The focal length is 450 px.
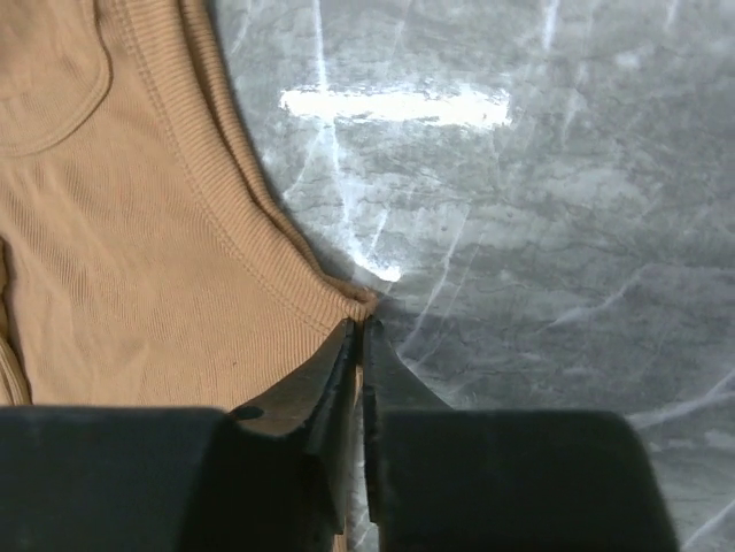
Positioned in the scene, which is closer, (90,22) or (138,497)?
(138,497)

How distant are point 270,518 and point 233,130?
0.434 ft

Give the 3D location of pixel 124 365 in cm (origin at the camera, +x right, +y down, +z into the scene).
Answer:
(-12.0, 4.3, 21.3)

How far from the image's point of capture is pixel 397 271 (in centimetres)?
14.3

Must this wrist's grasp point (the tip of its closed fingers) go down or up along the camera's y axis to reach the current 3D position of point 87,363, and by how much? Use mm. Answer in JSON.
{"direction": "down", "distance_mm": 27}

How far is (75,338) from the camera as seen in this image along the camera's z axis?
0.737ft

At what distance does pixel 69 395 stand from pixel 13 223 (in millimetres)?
94

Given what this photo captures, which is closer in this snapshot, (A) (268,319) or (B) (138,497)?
(B) (138,497)

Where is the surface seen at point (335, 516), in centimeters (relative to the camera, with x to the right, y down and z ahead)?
(-0.7, 4.3, 7.9)

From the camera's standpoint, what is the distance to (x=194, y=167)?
0.521 feet

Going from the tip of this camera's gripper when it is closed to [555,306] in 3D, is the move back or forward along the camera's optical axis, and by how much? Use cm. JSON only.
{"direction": "back", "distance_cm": 2.4}

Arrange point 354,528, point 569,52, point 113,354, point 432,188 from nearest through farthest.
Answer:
point 354,528 < point 569,52 < point 432,188 < point 113,354

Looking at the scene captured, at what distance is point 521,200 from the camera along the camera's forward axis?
12.1cm

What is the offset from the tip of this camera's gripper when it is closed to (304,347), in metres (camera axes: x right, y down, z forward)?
(-0.021, 0.008, 0.014)

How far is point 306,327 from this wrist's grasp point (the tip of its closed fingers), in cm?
2.2

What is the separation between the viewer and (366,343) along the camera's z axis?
4.74 inches

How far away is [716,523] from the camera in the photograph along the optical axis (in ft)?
0.407

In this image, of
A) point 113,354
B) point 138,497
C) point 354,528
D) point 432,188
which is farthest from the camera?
point 113,354

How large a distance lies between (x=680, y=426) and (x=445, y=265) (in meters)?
0.077

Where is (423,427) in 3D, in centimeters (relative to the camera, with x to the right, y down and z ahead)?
(0.3, 1.1, 3.3)

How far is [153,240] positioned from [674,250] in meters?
0.178

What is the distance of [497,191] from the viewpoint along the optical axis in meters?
0.123

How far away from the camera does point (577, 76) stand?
0.108 meters

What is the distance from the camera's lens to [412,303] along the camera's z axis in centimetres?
14.4

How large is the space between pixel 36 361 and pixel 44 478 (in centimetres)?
27.6

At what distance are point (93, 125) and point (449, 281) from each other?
0.155m

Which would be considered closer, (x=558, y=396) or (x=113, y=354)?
(x=558, y=396)
